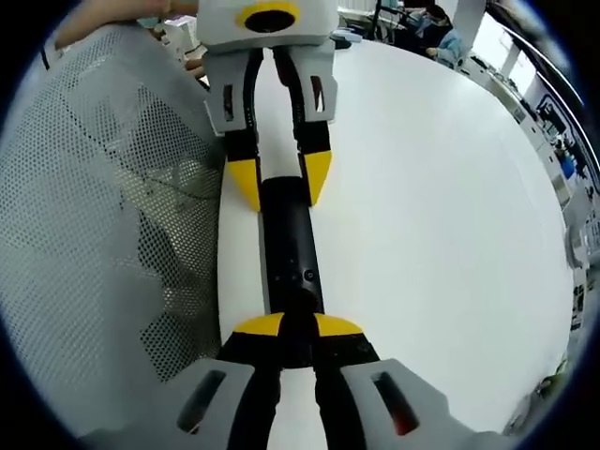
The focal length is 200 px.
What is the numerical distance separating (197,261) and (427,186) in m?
0.251

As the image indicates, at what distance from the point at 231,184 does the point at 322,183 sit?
88 millimetres

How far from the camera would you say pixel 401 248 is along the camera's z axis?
0.159 meters

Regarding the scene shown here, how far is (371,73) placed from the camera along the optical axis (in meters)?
0.287

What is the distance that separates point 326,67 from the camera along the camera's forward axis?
0.103 metres

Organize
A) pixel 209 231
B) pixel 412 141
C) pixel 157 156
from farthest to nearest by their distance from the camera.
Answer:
pixel 412 141, pixel 209 231, pixel 157 156

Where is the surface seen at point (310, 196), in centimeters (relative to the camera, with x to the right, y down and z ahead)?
(1.0, -2.4, 15.9)

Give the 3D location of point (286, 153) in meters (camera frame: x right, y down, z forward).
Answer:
(-0.012, -0.075, 0.195)

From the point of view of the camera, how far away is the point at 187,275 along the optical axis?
150 millimetres

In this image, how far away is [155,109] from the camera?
0.127 m

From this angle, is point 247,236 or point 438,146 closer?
point 247,236

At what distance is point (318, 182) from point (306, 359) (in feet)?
0.434

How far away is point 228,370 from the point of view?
5.1cm

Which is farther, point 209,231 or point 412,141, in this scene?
point 412,141

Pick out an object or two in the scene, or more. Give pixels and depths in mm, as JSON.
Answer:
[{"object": "remote", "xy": [290, 254], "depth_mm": 141}]

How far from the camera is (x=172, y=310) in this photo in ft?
0.416

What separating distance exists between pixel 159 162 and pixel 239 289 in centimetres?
13.5

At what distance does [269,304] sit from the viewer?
14.1cm
